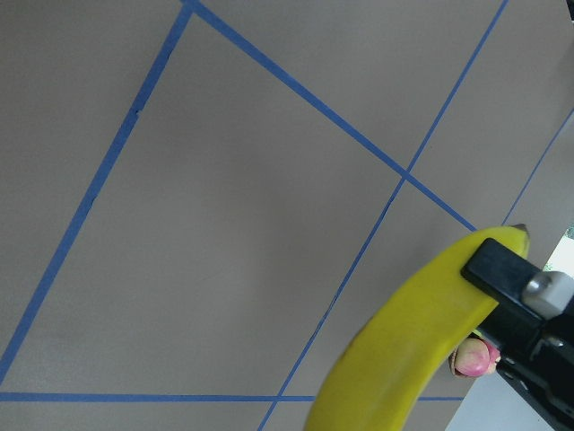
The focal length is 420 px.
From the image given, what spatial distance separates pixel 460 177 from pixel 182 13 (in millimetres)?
539

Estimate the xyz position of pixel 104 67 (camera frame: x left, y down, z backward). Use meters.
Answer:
(0.146, -0.119, -0.332)

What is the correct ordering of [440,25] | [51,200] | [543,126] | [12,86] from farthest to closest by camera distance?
1. [543,126]
2. [440,25]
3. [51,200]
4. [12,86]

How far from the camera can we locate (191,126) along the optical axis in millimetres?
394

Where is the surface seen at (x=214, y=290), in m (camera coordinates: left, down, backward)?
(0.085, 0.086, -0.490)

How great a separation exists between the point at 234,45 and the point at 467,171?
49.5 cm

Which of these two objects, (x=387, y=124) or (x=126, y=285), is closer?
(x=126, y=285)

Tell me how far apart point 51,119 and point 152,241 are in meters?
0.144

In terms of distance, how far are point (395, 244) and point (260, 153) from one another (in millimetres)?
324

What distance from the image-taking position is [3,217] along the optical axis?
331 mm

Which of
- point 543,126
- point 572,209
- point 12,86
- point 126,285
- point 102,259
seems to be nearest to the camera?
point 12,86

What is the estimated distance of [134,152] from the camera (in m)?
0.372

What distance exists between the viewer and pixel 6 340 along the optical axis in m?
0.369

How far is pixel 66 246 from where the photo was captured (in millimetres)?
369

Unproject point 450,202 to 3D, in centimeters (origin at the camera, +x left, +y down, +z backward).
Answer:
(-28.6, -2.6, -72.8)

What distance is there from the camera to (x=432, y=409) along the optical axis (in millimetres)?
1068

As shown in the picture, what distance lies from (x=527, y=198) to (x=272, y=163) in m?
0.704

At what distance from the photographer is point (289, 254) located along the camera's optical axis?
0.541 meters

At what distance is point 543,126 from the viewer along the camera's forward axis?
819 mm

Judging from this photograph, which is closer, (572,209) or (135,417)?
(135,417)

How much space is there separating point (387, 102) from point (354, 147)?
7.3cm

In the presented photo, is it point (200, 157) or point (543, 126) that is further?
point (543, 126)

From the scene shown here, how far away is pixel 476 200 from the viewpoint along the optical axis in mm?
779
